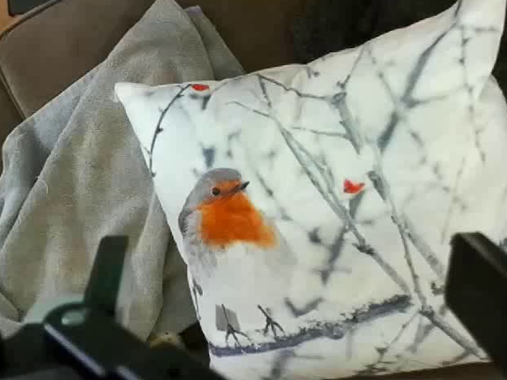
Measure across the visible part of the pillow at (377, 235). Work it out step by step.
Real span: about 35.3 cm
Opposite edges: (321, 57), (419, 368)
Span in pixels = sqrt((419 - 321)^2 + (368 - 57)^2) = 326 px
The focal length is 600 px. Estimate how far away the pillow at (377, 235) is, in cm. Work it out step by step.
Distance = focal length * real span / span in pixels = 600 * 35.3 / 326 = 65.0 cm
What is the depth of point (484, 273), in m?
0.141
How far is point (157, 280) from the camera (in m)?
0.842
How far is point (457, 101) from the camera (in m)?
0.571
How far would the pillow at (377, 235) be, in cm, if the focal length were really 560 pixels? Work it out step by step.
Distance = focal length * real span / span in pixels = 560 * 35.3 / 326 = 60.6 cm
